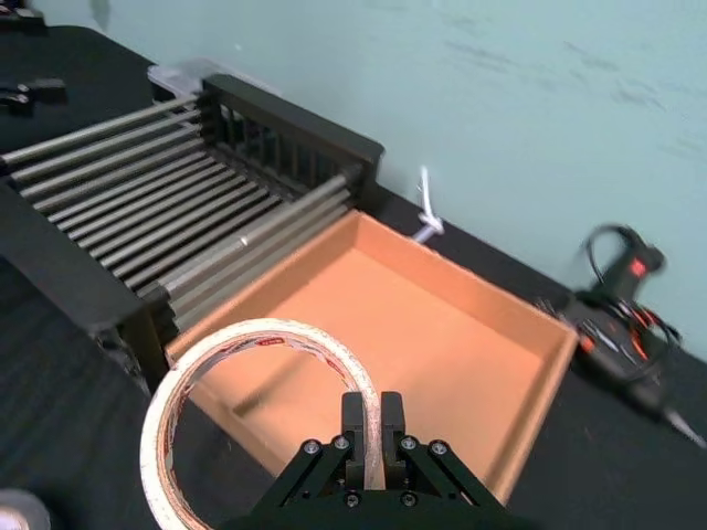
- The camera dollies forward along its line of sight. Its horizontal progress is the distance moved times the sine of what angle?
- Around 47 deg.
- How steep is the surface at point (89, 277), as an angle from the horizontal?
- Around 1 deg.
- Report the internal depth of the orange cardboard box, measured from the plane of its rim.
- Around 38 millimeters.
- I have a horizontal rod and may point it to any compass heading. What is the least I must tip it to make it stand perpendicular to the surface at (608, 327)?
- Around 64 deg.
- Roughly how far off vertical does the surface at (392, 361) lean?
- Around 89 deg.
